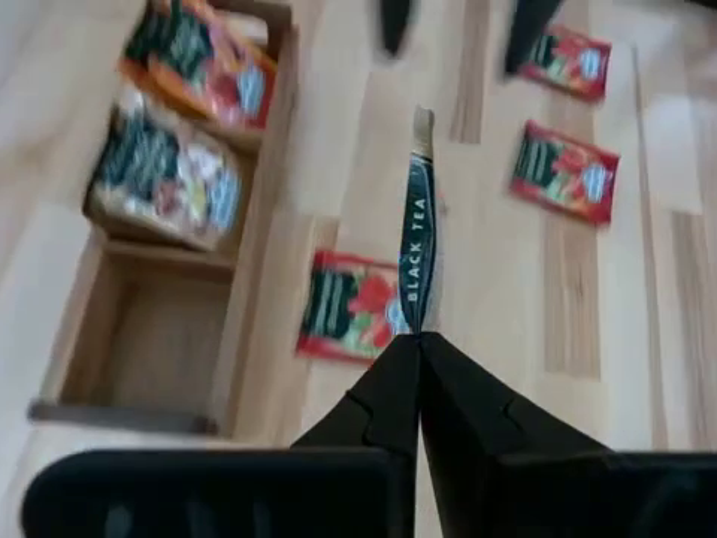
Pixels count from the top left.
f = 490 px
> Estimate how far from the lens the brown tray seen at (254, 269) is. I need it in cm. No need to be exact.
25
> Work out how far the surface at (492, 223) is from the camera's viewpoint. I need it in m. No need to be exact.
0.32
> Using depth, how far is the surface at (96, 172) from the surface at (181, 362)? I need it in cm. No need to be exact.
10
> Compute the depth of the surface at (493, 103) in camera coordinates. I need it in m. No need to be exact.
0.36
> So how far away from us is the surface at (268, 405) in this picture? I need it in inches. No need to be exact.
10
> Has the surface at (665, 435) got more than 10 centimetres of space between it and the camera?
yes
